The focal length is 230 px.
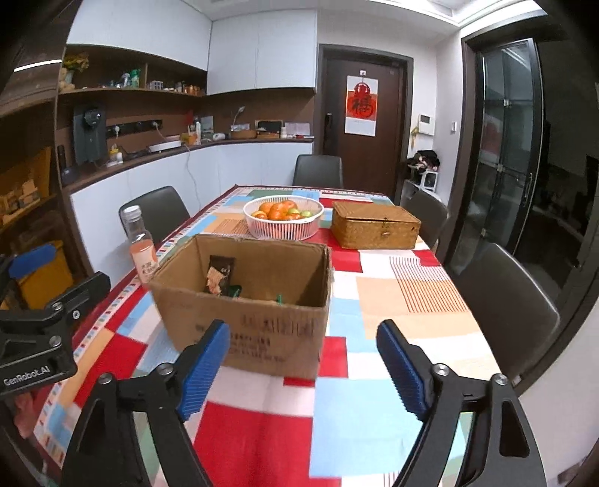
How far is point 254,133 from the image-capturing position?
1.925 meters

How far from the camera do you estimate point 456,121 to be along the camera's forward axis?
1.401 metres

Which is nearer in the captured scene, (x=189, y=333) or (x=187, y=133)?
(x=189, y=333)

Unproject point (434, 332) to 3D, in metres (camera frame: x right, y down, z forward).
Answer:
(0.254, 0.144, 0.380)

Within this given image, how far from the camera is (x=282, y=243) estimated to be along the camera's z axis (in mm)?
357

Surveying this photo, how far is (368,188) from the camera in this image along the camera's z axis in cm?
248.4

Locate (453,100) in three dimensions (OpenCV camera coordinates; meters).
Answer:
(1.342, -1.406, 1.364)

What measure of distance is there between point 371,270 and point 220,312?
1.353 feet

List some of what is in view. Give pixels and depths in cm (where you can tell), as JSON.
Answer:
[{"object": "worktop", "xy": [393, 299], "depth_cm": 46.7}, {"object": "cardboard box", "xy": [247, 299]}]

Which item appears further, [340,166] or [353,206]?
[340,166]

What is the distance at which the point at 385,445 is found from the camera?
0.695ft

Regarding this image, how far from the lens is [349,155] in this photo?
7.559 feet

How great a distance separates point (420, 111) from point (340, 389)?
2.532m

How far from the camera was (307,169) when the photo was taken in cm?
173.0

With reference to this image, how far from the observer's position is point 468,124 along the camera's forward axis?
1269mm

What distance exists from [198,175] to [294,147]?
0.869 meters

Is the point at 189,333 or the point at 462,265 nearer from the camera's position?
the point at 189,333

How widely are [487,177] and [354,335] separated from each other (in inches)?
68.29
